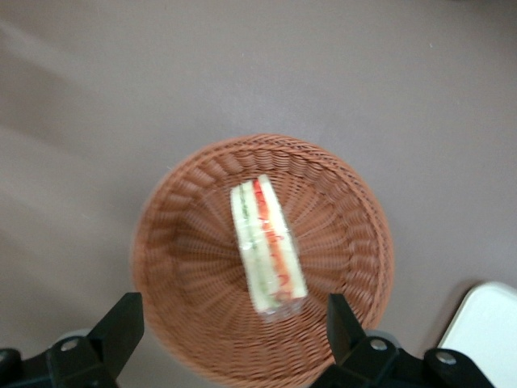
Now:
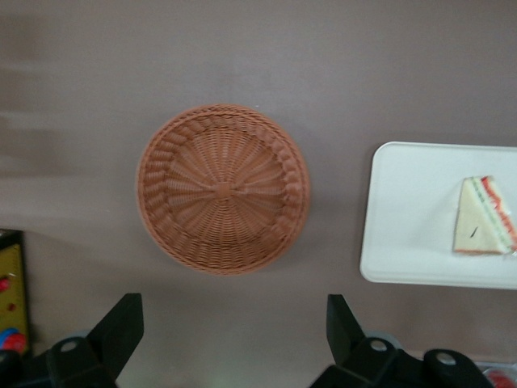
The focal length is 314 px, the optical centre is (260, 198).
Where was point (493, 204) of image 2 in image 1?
out of view
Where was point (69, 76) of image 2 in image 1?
[123, 22]
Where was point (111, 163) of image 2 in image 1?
[123, 156]
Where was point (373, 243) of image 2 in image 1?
out of view
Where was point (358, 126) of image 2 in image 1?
[461, 247]
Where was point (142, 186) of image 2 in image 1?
[155, 208]
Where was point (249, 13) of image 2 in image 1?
[389, 53]
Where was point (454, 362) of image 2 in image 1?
on the gripper
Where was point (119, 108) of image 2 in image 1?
[170, 91]
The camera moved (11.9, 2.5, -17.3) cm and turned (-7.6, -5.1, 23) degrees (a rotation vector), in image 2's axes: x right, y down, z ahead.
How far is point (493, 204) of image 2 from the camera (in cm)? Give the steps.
Match in image 1: out of view, so can't triangulate
Estimated depth ≈ 52.9 cm
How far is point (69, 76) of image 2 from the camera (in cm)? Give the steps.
Match in image 1: (123, 22)
Lens distortion: small
Without the rotation = (123, 22) rotated by (7.6, 5.1, -23) degrees = (79, 40)
Parallax in y = 40 − 76 = -36 px
Pixels from centre = 40 − 198 = -158 px
Depth = (focal length × move down − pixels from centre × move ahead) / parallax = (314 × 2.5 − (-158) × (-17.3)) / (-36) = (785 − 2733.4) / (-36) = -1948.4 / (-36) = 54.1 cm
